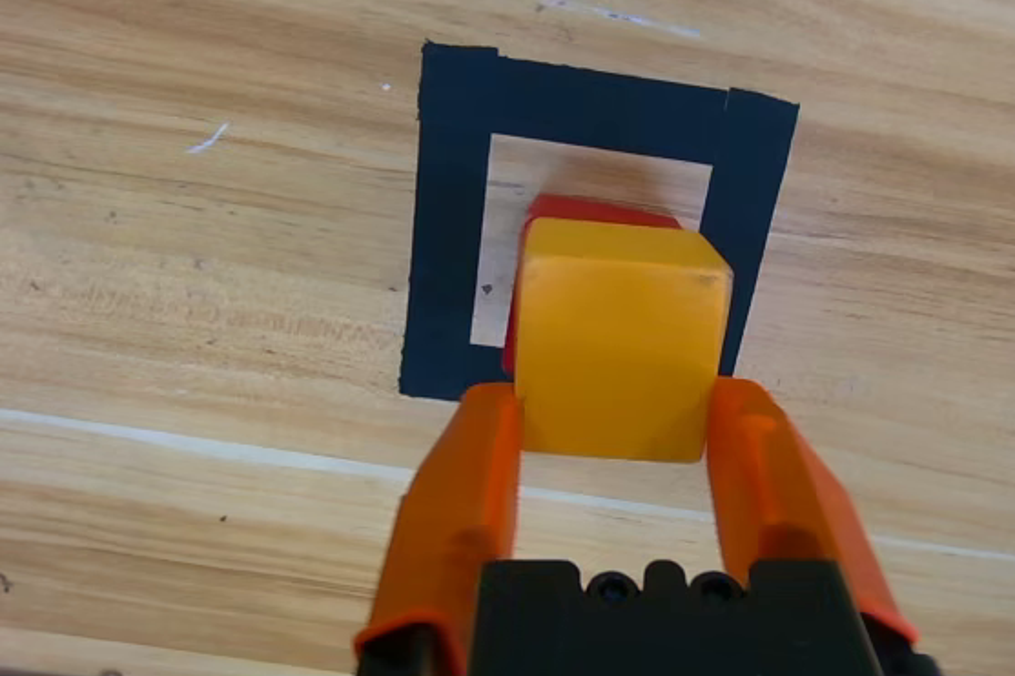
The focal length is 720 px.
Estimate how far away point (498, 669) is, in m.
0.071
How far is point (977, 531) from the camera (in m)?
0.240
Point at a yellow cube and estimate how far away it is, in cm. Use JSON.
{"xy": [622, 303], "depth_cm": 13.8}
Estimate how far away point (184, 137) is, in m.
0.199
